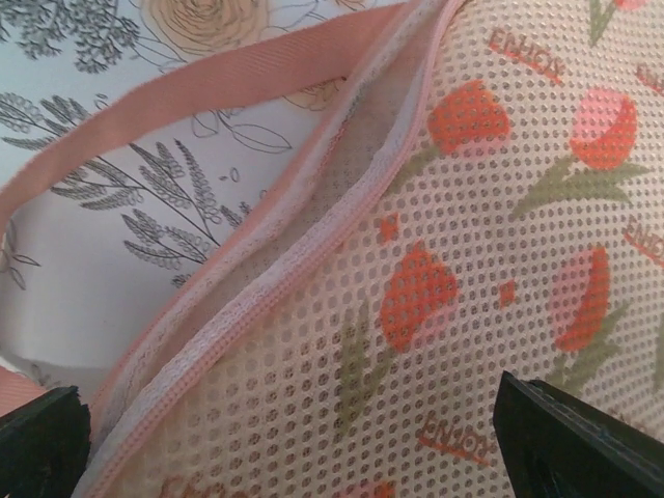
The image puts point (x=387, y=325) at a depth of 105 mm.
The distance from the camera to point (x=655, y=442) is 69 mm.
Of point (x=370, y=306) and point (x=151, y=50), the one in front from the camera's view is point (x=370, y=306).
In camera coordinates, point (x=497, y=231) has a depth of 118 mm.
